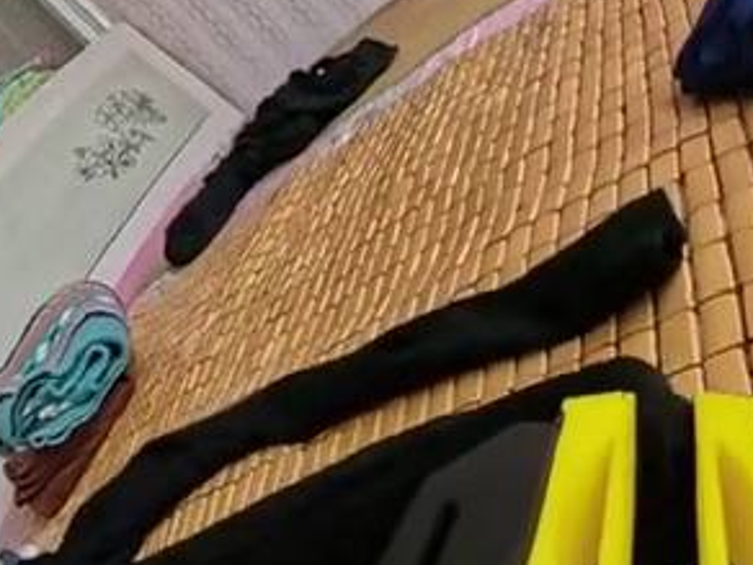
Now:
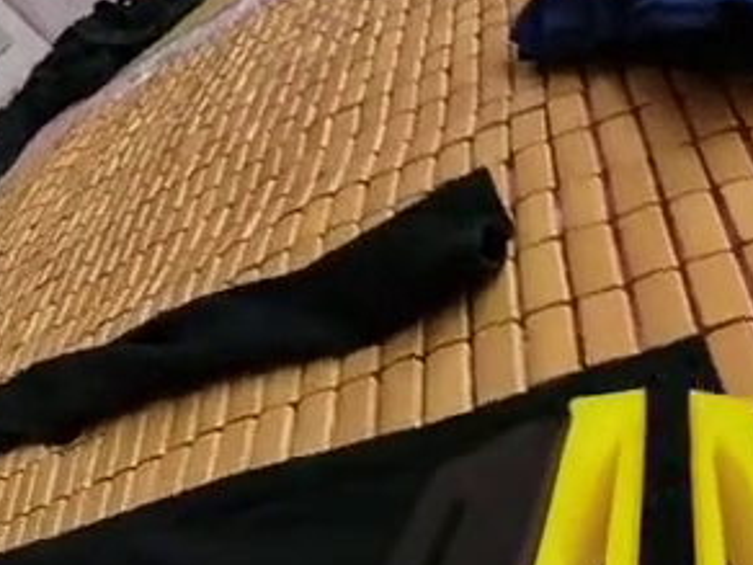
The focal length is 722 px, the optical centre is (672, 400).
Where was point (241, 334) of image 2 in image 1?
[461, 338]
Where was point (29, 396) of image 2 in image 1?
[268, 407]
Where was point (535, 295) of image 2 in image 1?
[706, 287]
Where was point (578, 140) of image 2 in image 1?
[738, 157]
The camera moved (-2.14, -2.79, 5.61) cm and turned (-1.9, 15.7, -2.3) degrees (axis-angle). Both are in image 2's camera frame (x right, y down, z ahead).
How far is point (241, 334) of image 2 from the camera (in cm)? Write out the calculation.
In image 1: (461, 338)
Lens distortion: too large to triangulate
Depth by eye: about 33.7 cm
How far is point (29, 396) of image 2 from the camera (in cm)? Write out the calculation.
In image 1: (268, 407)
Lens distortion: too large to triangulate
Depth by eye: about 38.0 cm
